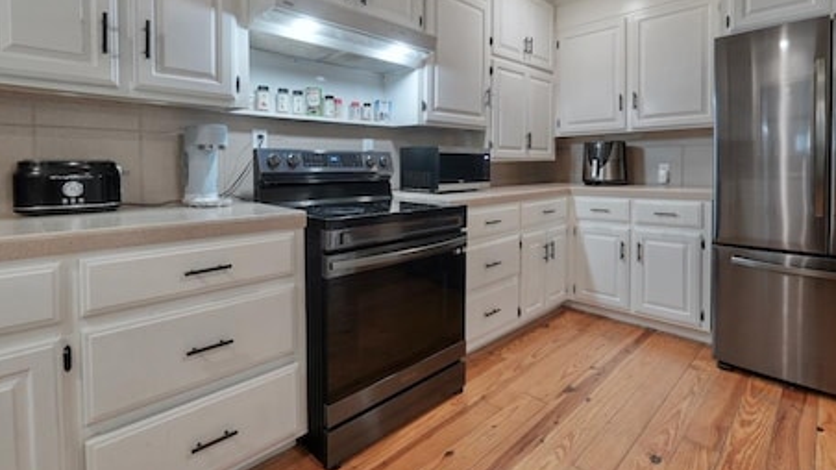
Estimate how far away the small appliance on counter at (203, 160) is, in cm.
171.5
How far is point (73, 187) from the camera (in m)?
1.45
